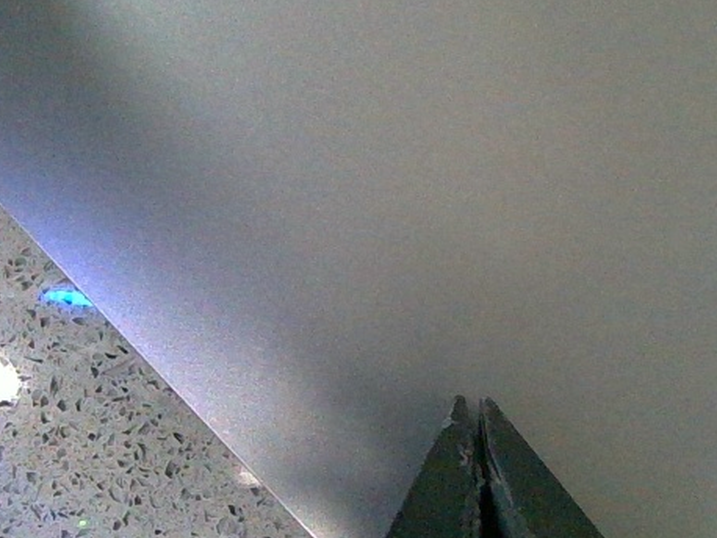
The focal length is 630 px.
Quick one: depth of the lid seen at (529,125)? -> 4.7 inches
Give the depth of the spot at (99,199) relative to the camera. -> 5.6 inches
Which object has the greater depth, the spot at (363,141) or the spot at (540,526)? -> The spot at (363,141)
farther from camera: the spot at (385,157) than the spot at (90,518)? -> No
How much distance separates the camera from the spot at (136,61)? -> 5.4 inches
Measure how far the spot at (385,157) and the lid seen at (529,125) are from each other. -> 1.1 inches
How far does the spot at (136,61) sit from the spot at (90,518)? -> 4.0 inches
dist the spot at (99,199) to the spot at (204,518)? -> 2.9 inches
